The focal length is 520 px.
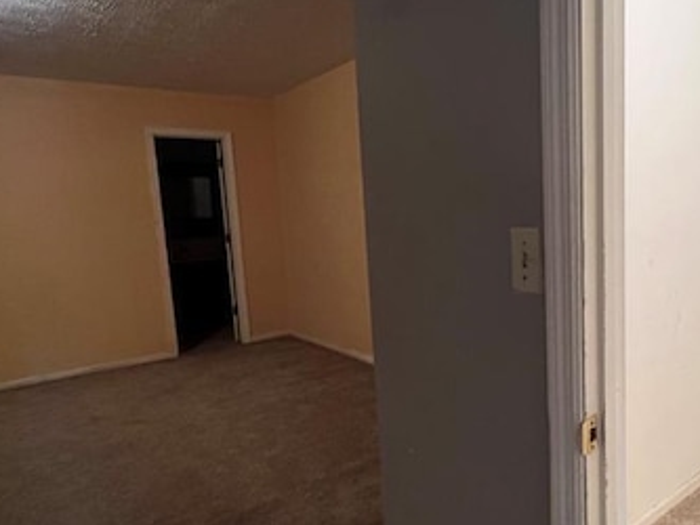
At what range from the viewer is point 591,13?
70 centimetres

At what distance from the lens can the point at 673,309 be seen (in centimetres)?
177

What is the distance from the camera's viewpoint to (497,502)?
949 mm

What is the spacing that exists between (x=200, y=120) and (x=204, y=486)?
3.44 m

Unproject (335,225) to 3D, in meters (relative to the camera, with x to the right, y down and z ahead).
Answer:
(-0.07, -0.32, 4.69)

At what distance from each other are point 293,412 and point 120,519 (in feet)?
3.87

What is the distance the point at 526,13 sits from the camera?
0.76 meters

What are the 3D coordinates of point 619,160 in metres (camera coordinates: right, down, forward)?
(0.42, -0.16, 0.74)

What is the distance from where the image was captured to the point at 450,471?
107 centimetres

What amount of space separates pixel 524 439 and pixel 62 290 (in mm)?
4613

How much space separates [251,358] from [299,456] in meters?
2.16

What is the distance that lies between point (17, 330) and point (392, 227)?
4.33 meters

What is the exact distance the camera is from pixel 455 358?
1.02m

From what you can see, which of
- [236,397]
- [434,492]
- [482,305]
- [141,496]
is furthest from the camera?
[236,397]

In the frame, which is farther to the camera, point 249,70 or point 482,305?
point 249,70

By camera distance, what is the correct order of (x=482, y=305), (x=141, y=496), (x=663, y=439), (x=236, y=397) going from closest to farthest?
1. (x=482, y=305)
2. (x=663, y=439)
3. (x=141, y=496)
4. (x=236, y=397)

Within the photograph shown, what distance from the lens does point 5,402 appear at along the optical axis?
426cm

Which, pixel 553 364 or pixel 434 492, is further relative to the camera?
pixel 434 492

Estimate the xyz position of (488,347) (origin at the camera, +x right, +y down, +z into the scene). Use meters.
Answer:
(0.26, 0.16, 0.93)

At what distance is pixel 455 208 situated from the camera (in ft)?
3.17

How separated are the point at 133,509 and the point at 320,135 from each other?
318cm

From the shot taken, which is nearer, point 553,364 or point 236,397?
point 553,364

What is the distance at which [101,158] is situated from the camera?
4.78m
